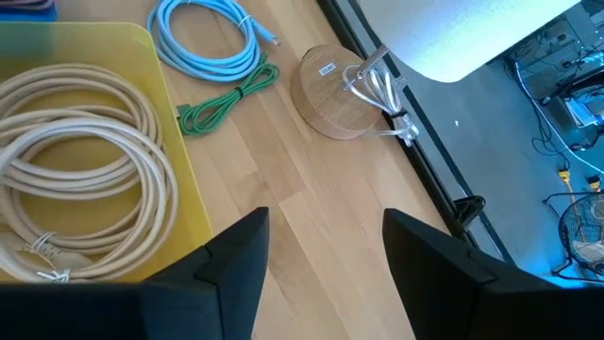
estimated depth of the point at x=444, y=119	205 cm.
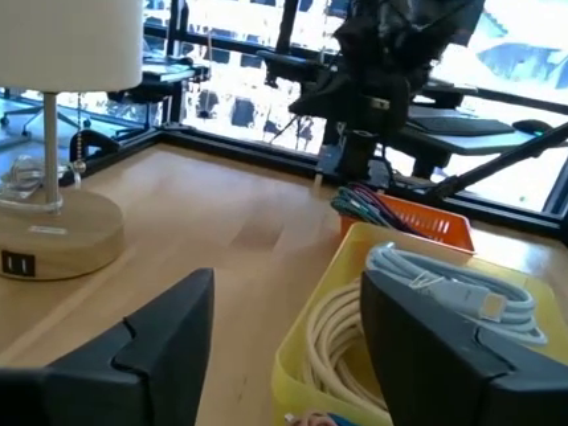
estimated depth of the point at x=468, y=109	147 cm.
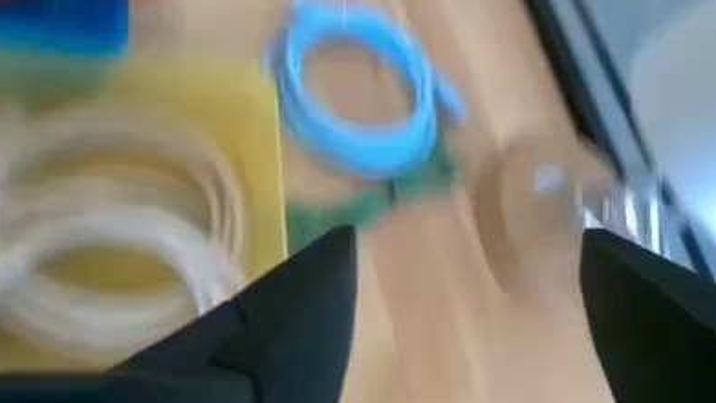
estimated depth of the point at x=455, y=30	53 cm.
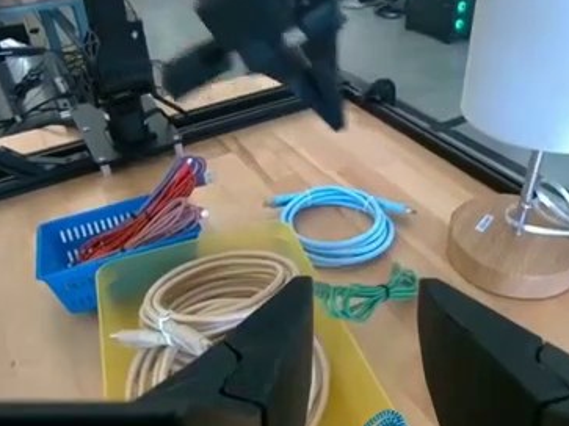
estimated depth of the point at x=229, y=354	7 cm.
